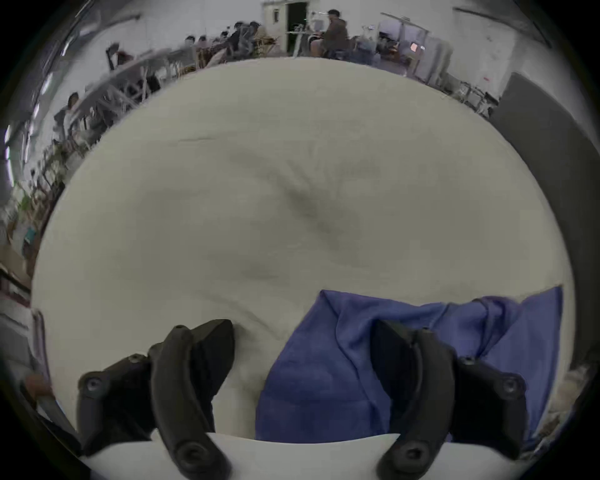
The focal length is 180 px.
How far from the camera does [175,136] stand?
0.211 meters

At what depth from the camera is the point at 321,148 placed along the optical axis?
0.586 feet

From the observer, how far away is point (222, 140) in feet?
0.623

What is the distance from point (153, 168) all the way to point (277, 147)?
0.176m

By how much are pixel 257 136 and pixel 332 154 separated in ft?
0.313

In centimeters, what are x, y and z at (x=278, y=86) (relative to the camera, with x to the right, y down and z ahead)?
(-4.7, -33.6, 29.1)

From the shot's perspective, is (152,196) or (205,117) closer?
(152,196)

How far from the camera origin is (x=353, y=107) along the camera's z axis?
0.774 feet

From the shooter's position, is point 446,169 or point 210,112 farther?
point 210,112

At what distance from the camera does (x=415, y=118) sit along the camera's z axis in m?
0.241

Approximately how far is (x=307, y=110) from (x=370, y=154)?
12.9cm

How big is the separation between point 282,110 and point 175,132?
187 mm

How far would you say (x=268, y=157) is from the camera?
0.173m

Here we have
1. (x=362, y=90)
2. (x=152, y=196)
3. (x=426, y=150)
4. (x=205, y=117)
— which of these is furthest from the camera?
(x=362, y=90)

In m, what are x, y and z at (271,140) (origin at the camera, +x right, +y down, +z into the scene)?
(-0.033, -0.116, 0.184)

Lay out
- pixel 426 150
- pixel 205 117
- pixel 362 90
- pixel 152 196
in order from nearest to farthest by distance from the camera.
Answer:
pixel 152 196
pixel 426 150
pixel 205 117
pixel 362 90

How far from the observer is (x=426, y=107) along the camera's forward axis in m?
0.290

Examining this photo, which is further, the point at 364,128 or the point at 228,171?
the point at 364,128

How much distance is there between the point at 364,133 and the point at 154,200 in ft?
0.895

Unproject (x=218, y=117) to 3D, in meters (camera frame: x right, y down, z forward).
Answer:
(-0.135, -0.203, 0.227)

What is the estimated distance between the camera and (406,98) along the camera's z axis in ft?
0.986

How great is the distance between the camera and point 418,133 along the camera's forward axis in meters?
0.211

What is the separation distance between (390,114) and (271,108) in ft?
0.669
